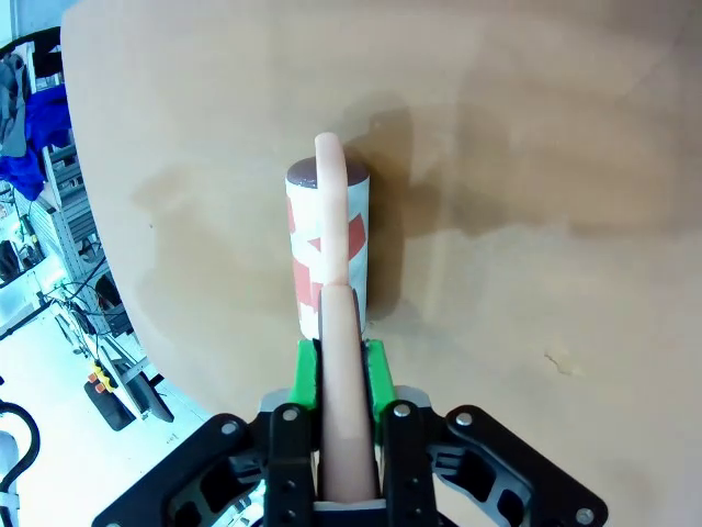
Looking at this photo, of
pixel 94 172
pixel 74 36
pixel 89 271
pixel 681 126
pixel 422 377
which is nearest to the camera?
pixel 681 126

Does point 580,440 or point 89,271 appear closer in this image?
point 580,440

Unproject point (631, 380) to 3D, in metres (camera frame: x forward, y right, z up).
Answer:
(0.162, 0.142, -0.056)

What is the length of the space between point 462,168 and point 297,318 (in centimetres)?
17.6

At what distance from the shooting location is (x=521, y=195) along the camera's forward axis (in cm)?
15.9

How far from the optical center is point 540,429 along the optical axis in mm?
211

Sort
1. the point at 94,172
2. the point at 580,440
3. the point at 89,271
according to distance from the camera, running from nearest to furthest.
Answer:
the point at 580,440 < the point at 94,172 < the point at 89,271

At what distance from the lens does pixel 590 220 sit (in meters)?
0.145

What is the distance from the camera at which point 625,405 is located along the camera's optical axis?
6.67 inches

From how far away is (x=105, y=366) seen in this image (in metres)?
1.449

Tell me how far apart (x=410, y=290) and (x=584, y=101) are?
135 millimetres

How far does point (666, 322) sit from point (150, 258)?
0.460m

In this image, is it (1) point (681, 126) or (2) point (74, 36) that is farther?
(2) point (74, 36)

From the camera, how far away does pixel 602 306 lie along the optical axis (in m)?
0.158

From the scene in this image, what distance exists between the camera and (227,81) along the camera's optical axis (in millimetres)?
224

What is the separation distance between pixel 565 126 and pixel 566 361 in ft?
0.383

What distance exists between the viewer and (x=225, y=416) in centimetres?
10.5

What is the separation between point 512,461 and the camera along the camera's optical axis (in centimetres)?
8.5

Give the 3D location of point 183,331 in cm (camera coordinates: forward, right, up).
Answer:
(45.1, -20.4, -7.3)

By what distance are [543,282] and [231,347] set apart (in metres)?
0.313

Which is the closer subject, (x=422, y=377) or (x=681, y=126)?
(x=681, y=126)

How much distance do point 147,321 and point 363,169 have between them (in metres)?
0.464

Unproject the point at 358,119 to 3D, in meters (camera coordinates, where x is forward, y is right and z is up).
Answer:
(0.188, 0.003, 0.075)
